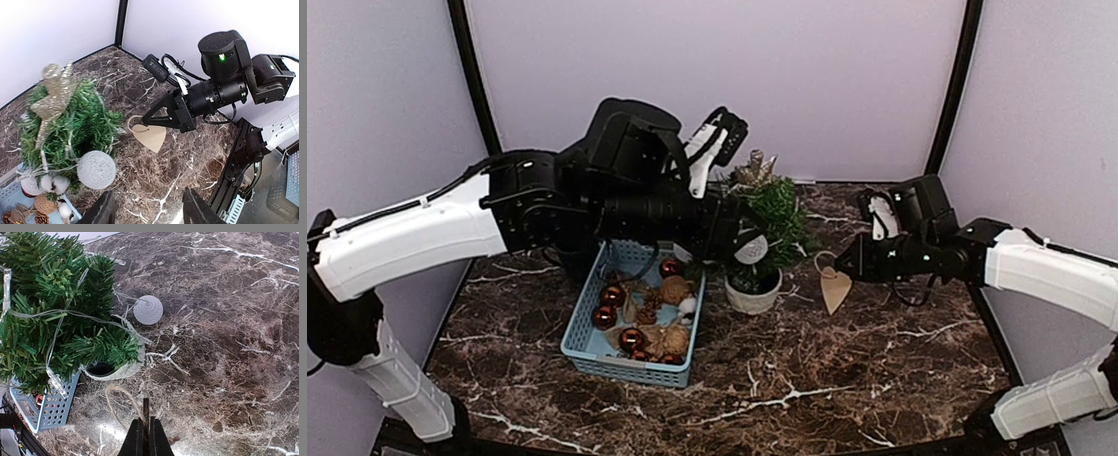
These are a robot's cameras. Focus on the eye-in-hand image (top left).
Query: left/right distance from the fingertips to the white ball at (95, 169)
A: right: 6.0 cm
B: left: 6.0 cm
Result: B
Query: left/right distance from the fingertips to the gold star at (50, 96)
A: right: 9.3 cm
B: left: 9.3 cm
Result: B
Query: After going 10 cm forward, am I still short of the white ball at (95, 169)?
A: No
B: Yes
Result: A
Query: How much farther forward along the tool axis is the gold star at (50, 96) than the fingertips?
A: 6.6 cm
B: 14.4 cm
Result: A
